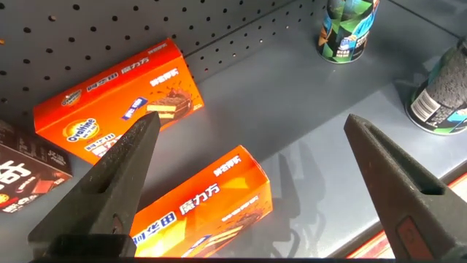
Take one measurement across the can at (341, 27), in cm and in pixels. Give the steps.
Actual span ≈ 5.8 cm
Endpoints: (323, 23), (368, 34)
Span in pixels = √((368 - 323)² + (34 - 23)²) = 46 px
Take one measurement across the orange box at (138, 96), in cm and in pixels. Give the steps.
Actual span ≈ 16.9 cm
Endpoints: (51, 141), (189, 71)
Span in pixels = √((189 - 51)² + (141 - 71)²) = 155 px
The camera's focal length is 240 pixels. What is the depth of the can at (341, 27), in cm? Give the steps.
Distance = focal length × actual span / span in pixels = 240 × 5.8 / 46 = 30.3 cm
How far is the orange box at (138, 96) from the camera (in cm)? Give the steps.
Distance = focal length × actual span / span in pixels = 240 × 16.9 / 155 = 26.2 cm
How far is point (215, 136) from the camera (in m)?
0.32
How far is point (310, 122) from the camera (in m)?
0.31
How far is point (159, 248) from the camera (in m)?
0.16
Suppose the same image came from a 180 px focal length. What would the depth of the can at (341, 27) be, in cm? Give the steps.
Distance = focal length × actual span / span in pixels = 180 × 5.8 / 46 = 22.7 cm
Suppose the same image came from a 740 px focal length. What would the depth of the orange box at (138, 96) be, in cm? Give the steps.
Distance = focal length × actual span / span in pixels = 740 × 16.9 / 155 = 80.7 cm
